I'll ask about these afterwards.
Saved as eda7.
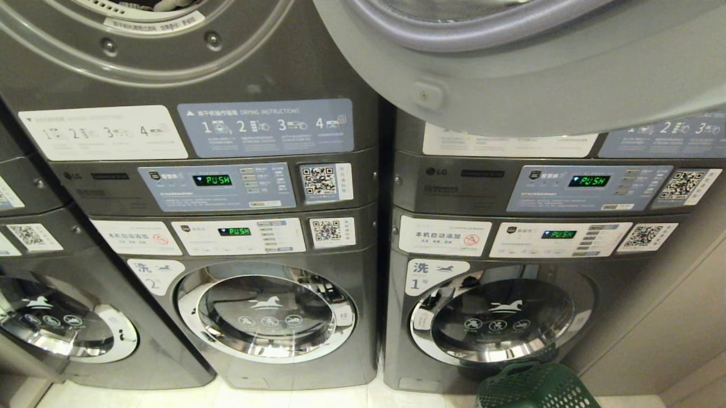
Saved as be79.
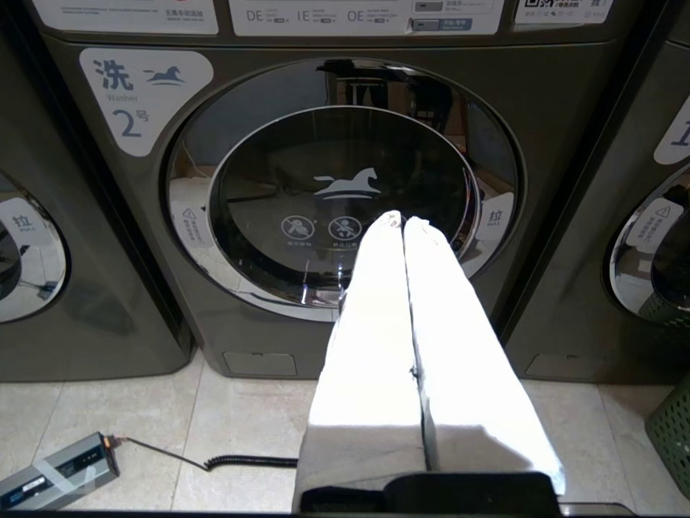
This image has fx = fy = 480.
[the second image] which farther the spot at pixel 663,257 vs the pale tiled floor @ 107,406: pale tiled floor @ 107,406
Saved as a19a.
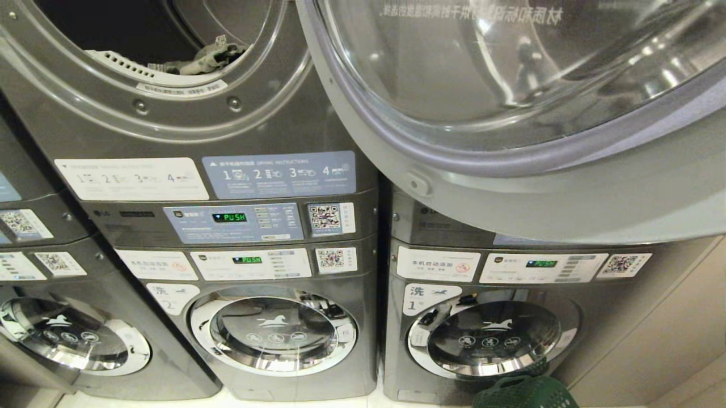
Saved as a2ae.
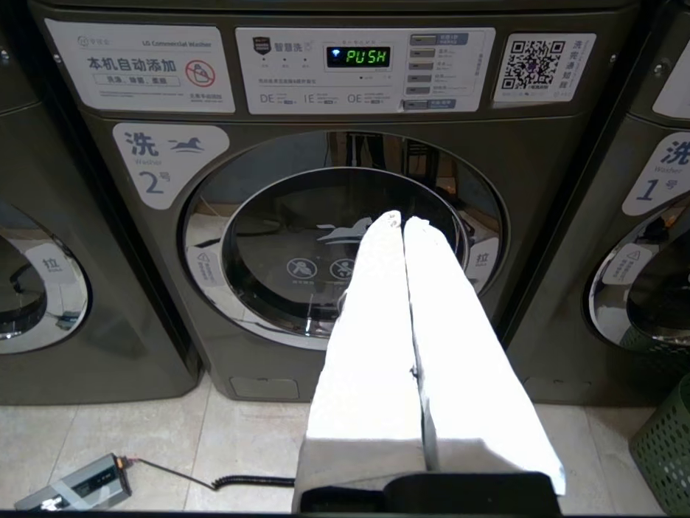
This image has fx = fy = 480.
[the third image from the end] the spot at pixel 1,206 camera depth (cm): 73.2
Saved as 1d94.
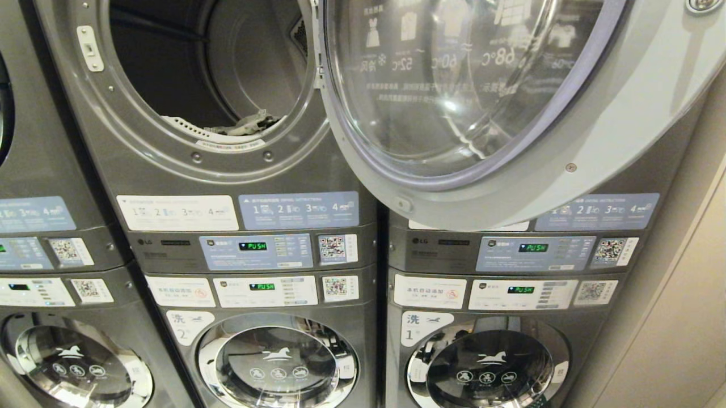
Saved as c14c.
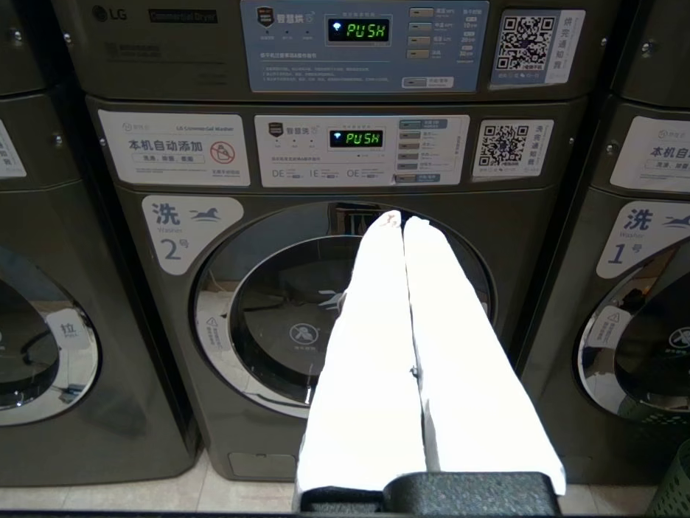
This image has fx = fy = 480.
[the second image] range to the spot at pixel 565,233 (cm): 81.2
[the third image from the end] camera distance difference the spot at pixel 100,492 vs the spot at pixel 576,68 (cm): 51.7
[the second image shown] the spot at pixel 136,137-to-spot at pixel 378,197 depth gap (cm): 10.5
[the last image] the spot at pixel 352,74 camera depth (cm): 58.9
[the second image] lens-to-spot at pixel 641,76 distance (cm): 58.9
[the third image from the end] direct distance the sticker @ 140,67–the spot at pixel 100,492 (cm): 96.1
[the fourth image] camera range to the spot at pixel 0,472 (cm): 116.0
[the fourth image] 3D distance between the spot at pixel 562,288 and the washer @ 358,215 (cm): 42.3
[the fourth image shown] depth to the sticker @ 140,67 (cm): 55.1
